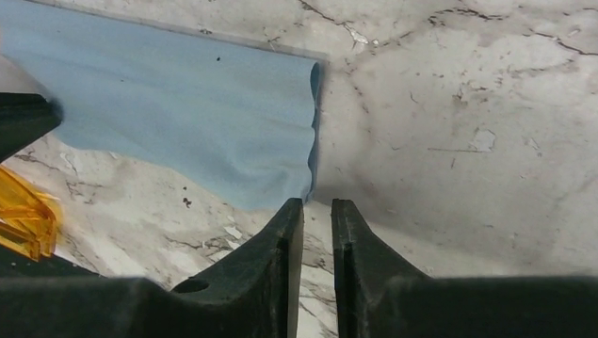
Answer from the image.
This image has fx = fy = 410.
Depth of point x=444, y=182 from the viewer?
0.132 m
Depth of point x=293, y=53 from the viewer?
0.131 m
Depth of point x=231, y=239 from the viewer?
0.195 m
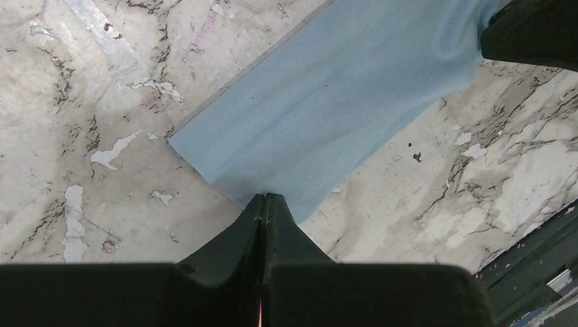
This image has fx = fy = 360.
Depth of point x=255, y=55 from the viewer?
0.132 m
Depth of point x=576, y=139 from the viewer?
0.190 m
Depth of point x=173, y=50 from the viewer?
0.123 m
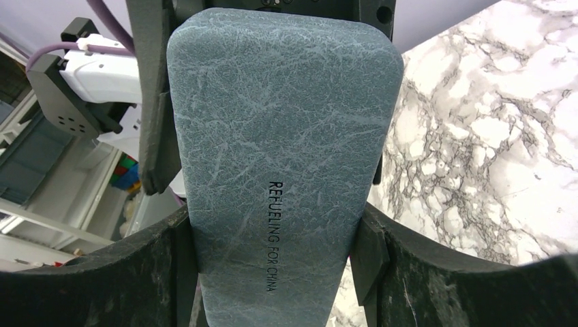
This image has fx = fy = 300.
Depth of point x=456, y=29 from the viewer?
0.560 m
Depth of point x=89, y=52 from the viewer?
0.312 m
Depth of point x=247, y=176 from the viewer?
0.099 m
